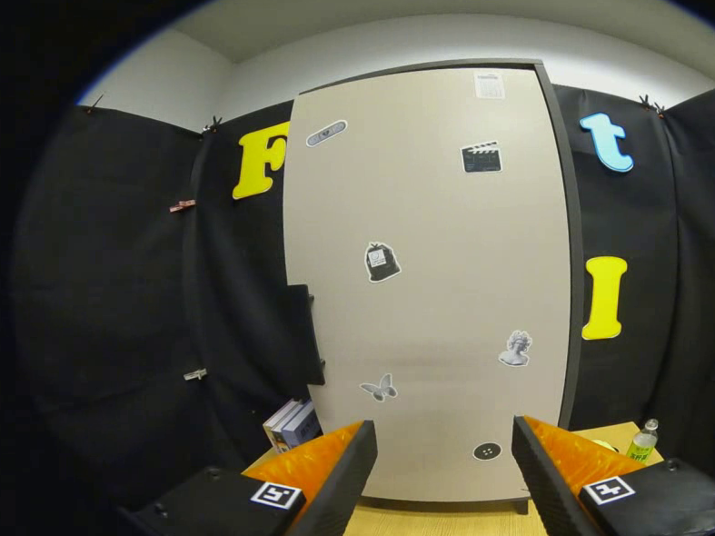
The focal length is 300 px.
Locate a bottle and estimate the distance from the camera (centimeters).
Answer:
[643, 441], 28.5 centimeters

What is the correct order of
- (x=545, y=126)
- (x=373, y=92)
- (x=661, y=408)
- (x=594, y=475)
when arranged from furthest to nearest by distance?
(x=661, y=408) → (x=373, y=92) → (x=545, y=126) → (x=594, y=475)

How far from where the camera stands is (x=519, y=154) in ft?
0.941

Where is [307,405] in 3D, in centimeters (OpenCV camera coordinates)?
(-13.5, 34.9, 61.3)

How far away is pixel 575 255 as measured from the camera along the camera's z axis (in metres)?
0.268

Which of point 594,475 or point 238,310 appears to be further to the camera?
point 238,310

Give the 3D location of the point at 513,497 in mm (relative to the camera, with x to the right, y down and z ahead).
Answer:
(230, 453, 307)

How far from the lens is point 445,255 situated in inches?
12.83

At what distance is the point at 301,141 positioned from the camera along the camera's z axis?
39.0 cm

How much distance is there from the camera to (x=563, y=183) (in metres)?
0.272

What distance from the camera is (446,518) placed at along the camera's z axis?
0.363 m

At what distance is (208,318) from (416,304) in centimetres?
88.8

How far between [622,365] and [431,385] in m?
0.871

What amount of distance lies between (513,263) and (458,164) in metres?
0.148

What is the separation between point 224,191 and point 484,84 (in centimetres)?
91.3

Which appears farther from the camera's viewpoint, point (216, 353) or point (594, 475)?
point (216, 353)

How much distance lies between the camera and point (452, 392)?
33.3 centimetres

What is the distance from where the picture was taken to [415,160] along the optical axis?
1.095 feet
